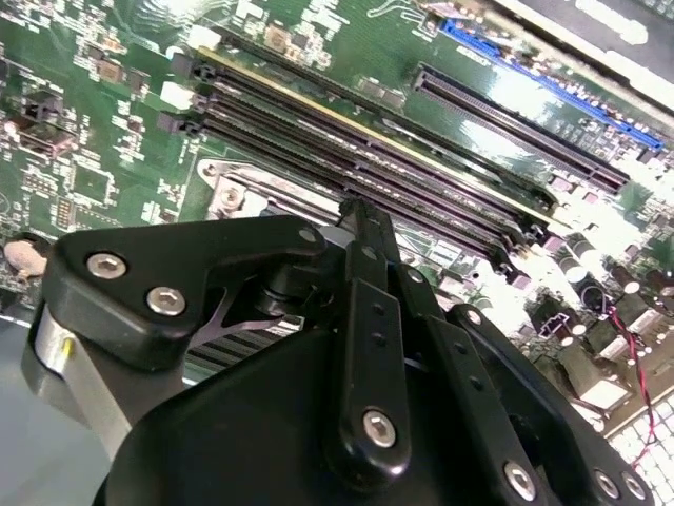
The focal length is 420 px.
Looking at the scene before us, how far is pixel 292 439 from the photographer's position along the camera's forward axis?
0.065 m

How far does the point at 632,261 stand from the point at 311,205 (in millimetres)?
145

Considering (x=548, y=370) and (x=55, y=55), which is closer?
(x=55, y=55)

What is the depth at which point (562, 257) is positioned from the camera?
0.185 metres

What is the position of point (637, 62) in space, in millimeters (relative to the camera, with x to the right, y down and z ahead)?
(59, -37, 81)

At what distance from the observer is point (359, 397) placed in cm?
6.8

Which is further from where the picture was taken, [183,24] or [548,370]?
[548,370]

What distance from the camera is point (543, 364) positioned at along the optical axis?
214 millimetres

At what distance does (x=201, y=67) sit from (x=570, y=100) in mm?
131

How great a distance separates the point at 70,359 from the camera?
0.074 m

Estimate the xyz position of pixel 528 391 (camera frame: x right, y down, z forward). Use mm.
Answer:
(47, 35, 101)

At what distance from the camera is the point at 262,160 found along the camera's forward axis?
16.9 cm

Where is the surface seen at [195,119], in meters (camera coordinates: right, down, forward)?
(-0.051, -0.047, 0.151)

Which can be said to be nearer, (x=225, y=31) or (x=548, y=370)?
(x=225, y=31)

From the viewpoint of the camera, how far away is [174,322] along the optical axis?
0.231 ft

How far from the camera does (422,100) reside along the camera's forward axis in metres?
0.153

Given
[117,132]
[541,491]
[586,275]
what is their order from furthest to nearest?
1. [586,275]
2. [117,132]
3. [541,491]

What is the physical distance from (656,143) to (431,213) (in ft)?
0.286

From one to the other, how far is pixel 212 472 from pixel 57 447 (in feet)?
0.561

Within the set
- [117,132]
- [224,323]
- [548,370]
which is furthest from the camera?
[548,370]

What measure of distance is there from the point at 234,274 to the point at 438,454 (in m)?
0.056

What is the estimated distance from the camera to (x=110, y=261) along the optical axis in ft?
0.245

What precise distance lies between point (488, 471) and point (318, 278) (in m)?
0.061
